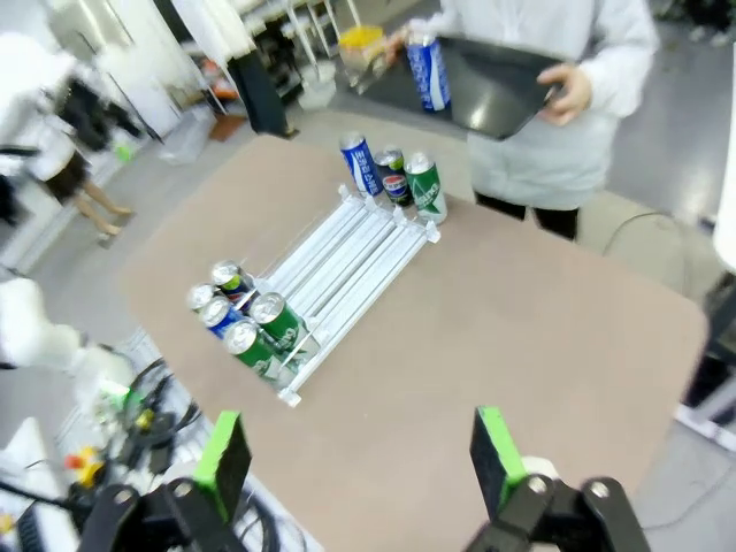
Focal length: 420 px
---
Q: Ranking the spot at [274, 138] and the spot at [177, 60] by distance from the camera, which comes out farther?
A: The spot at [177, 60] is further away.
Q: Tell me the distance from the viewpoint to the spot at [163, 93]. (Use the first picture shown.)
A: 336cm or so.
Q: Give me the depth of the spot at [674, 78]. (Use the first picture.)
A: 204cm.
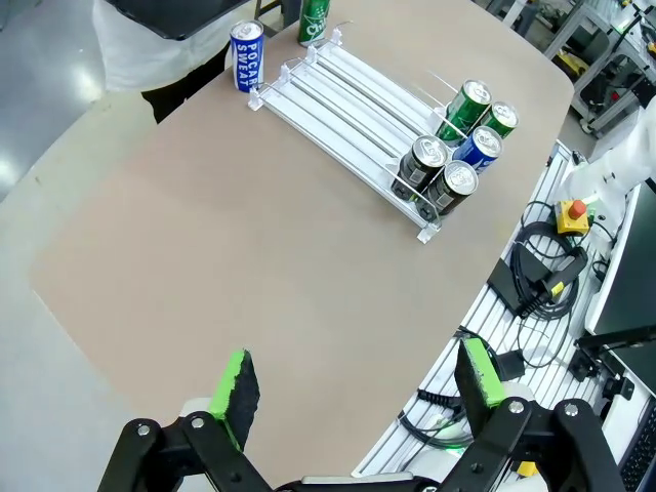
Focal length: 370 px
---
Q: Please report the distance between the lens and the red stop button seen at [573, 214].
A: Close to 73cm.
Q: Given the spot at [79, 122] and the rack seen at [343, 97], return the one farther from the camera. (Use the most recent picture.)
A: The spot at [79, 122] is the more distant one.
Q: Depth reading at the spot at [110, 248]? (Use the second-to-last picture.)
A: Somewhere near 280cm.
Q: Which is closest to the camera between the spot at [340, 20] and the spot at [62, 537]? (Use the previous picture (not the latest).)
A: The spot at [62, 537] is closer to the camera.
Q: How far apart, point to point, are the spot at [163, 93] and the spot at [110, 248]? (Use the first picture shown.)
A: roughly 164cm
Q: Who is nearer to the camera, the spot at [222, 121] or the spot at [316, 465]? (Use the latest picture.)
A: The spot at [316, 465], it seems.
